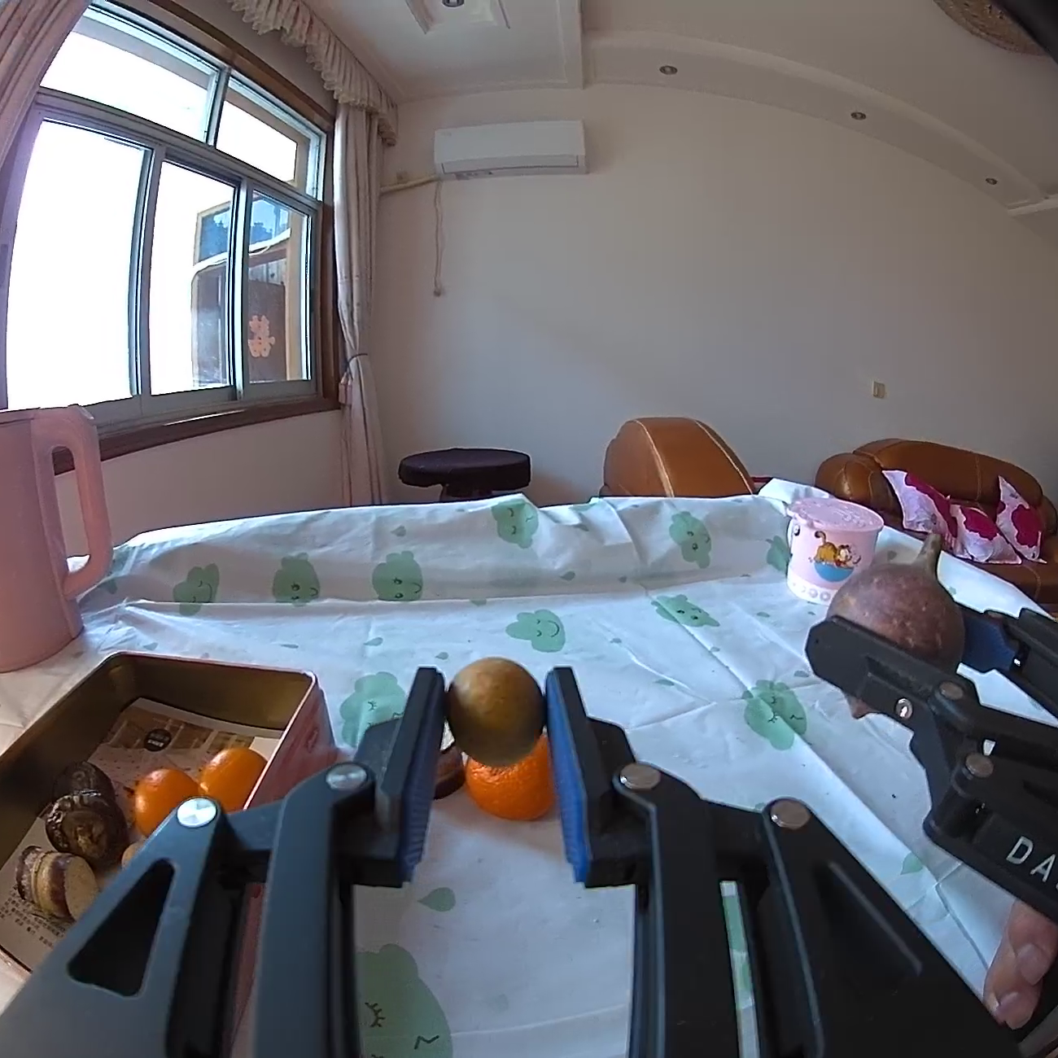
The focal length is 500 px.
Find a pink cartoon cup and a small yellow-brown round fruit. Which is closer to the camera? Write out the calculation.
Pink cartoon cup: at (831, 534), depth ≈ 37.5 cm
Small yellow-brown round fruit: at (496, 703), depth ≈ 11.1 cm
Depths: 11.1 < 37.5
Closer: small yellow-brown round fruit
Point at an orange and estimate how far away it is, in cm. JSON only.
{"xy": [518, 791], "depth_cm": 18.8}
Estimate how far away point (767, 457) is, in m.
2.360
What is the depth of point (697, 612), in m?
0.396
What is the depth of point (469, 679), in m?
0.116
